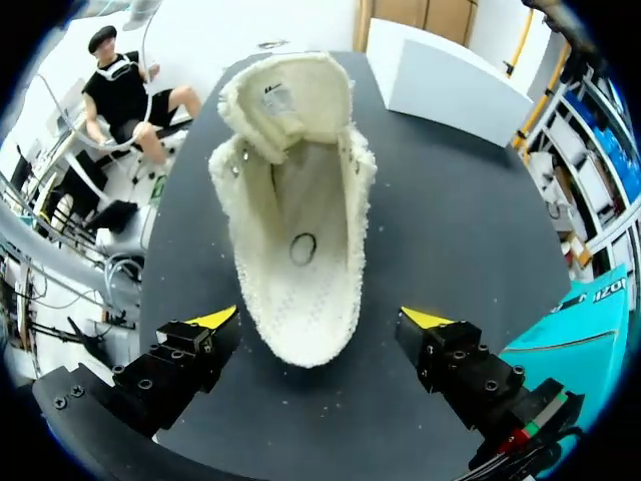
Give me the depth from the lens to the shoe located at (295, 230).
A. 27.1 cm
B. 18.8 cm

B.

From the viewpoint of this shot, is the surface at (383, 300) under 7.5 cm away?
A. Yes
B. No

B.

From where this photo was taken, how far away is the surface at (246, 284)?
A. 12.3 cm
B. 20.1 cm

A.

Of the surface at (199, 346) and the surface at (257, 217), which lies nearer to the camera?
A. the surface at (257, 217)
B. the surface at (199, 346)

B.

